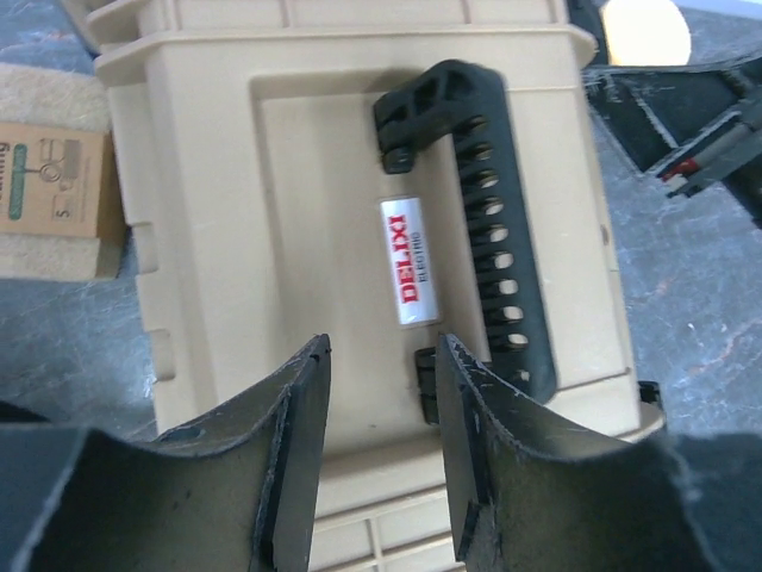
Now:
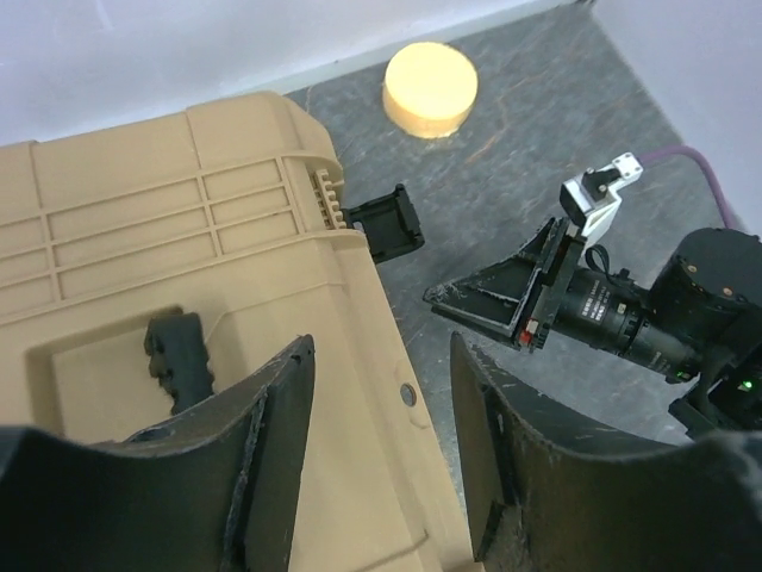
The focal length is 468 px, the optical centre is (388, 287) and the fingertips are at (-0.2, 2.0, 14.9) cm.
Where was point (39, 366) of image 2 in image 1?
[255, 108]
